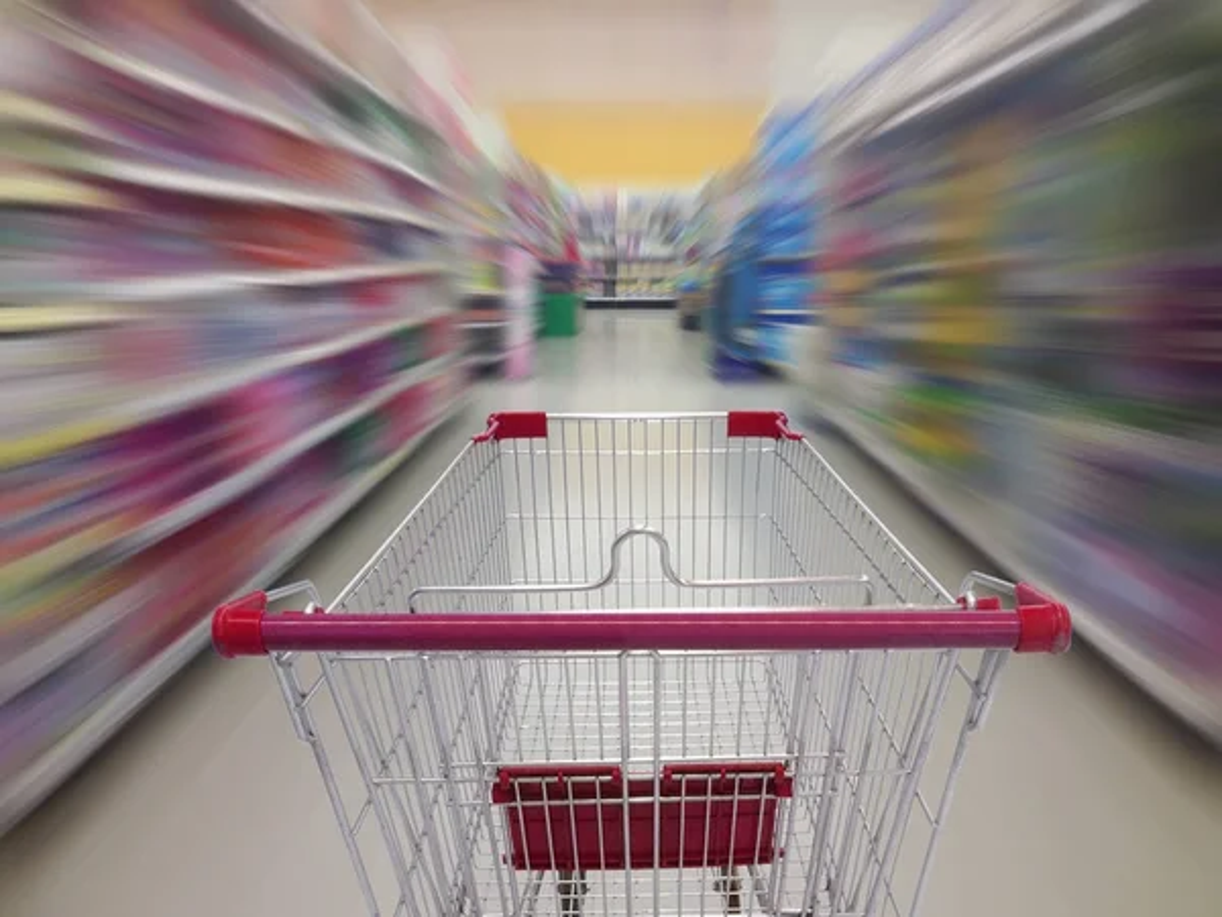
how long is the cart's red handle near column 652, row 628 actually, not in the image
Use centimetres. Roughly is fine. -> 56 cm
